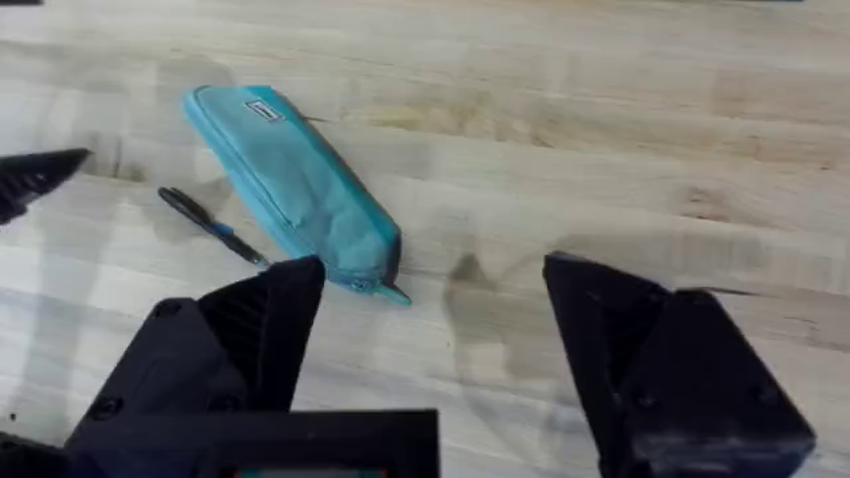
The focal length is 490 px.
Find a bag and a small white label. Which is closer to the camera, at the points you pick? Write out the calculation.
Bag: at (314, 207), depth: about 39.8 cm
Small white label: at (260, 108), depth: about 43.9 cm
Depths: 39.8 < 43.9
Answer: bag
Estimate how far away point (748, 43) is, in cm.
41.5
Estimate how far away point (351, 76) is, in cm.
47.9
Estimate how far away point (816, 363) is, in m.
0.389
